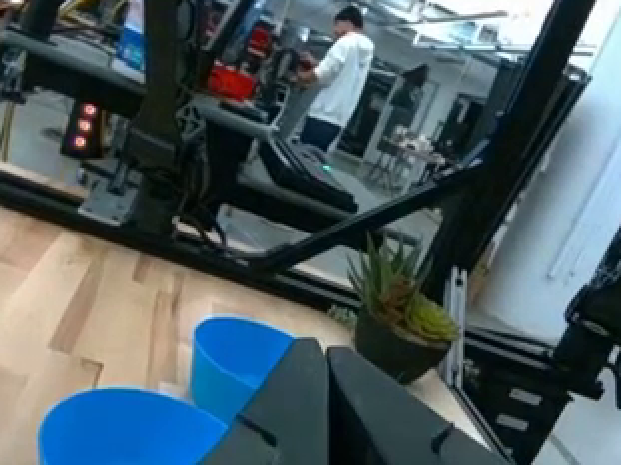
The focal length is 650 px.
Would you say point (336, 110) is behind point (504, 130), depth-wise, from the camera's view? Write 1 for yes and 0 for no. 1
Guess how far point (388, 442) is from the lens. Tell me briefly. The camera is 0.071 m from point (388, 442).
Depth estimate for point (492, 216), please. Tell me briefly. 0.950 m or so.
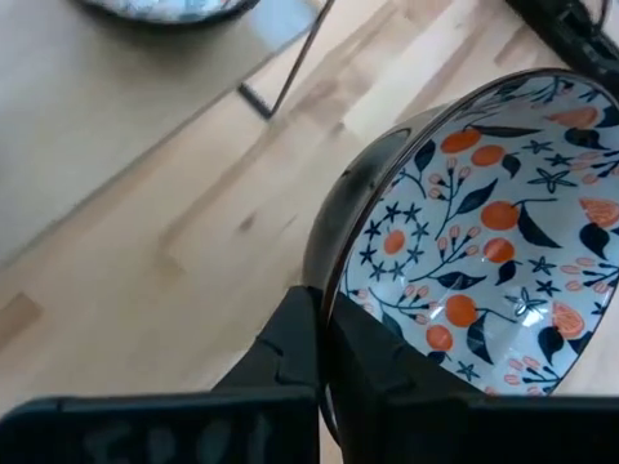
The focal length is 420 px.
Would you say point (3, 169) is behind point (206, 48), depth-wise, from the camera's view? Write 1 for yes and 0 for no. 0
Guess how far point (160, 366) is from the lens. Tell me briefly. The camera is 0.347 m from point (160, 366).
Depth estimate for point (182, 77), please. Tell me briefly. 0.263 m or so.
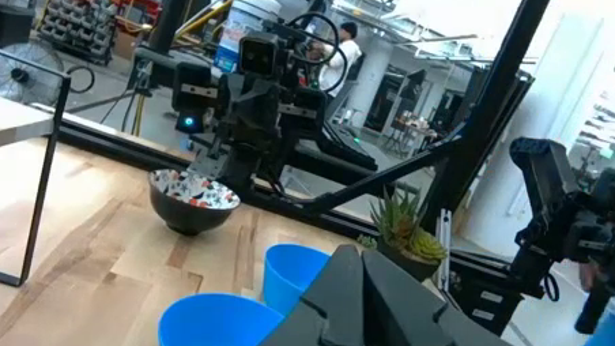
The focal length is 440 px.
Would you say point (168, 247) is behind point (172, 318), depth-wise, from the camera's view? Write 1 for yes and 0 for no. 1
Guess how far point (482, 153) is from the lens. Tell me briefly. The camera is 0.911 m from point (482, 153).
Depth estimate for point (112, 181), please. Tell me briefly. 0.832 m or so.
